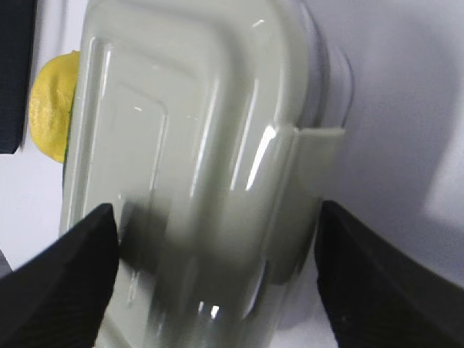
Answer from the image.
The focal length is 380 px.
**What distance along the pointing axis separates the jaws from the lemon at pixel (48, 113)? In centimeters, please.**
9.5 cm.

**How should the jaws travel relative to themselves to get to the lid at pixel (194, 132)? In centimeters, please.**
Left 0.5 cm; up 4.1 cm; back 1.9 cm.

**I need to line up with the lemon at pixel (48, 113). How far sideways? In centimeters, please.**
Left 8.7 cm.

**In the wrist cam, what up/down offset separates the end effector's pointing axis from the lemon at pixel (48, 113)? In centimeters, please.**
Up 0.7 cm.

